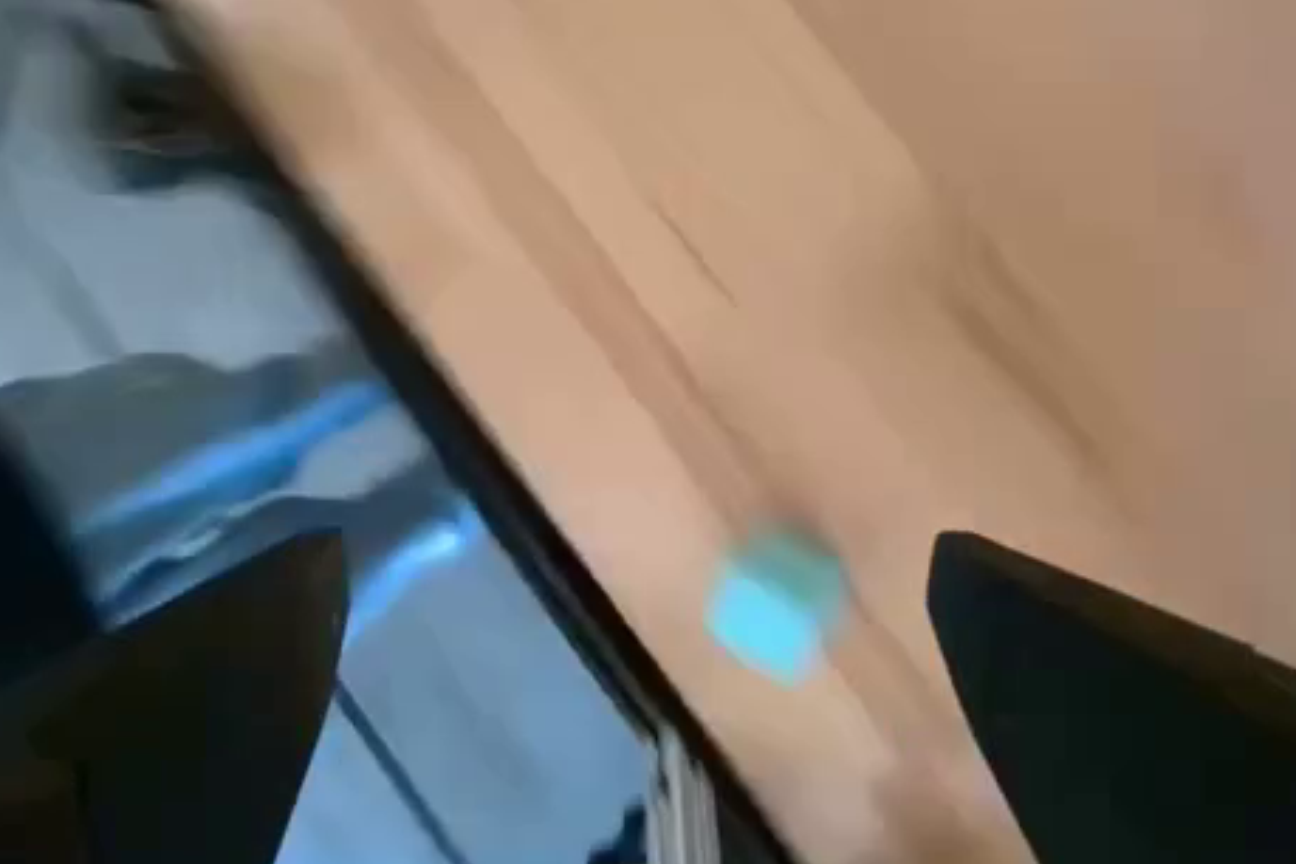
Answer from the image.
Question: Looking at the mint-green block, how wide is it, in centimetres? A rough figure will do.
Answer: 4

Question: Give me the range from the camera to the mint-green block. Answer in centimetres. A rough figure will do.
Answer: 31

